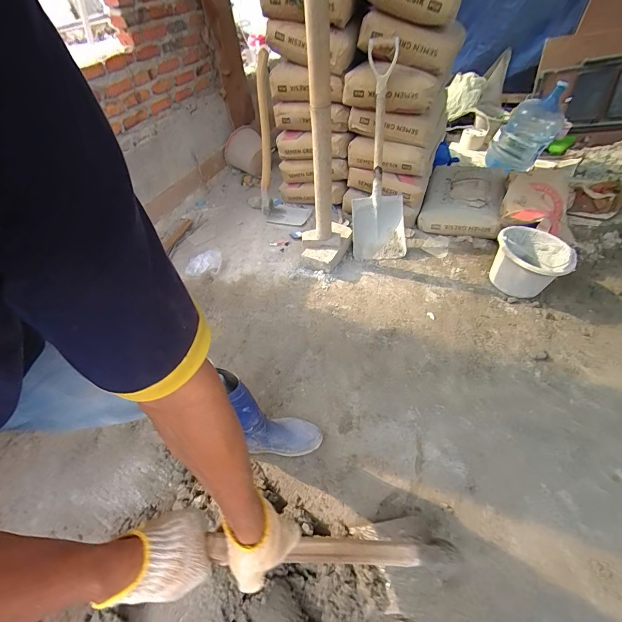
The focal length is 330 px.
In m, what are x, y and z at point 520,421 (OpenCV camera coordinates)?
(0.634, 0.335, 0.997)

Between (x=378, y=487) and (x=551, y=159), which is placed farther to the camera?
(x=551, y=159)

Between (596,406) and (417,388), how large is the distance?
0.547m

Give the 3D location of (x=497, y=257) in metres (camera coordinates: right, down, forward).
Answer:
(0.709, -0.205, 1.250)

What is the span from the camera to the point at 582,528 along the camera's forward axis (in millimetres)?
828

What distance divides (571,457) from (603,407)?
8.74 inches

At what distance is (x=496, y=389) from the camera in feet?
3.482

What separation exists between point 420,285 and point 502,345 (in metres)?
0.379

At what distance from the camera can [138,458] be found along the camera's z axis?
3.123 feet

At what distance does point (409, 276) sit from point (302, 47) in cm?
112.2

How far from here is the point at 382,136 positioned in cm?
149.7

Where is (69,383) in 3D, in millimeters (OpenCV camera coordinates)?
(-354, 106, 482)

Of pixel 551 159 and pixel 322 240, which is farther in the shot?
pixel 551 159

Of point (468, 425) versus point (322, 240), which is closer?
point (468, 425)

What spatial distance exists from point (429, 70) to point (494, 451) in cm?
140.6

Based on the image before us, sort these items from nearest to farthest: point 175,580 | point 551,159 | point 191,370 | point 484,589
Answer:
point 191,370 → point 175,580 → point 484,589 → point 551,159

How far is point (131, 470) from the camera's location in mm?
931

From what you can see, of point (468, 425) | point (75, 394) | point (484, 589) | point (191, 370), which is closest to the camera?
point (191, 370)

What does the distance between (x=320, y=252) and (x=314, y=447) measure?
0.814 meters

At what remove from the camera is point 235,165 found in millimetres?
2313

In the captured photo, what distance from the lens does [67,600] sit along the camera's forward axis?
0.263 m

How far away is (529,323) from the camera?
1.232 m

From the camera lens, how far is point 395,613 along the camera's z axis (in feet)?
2.291
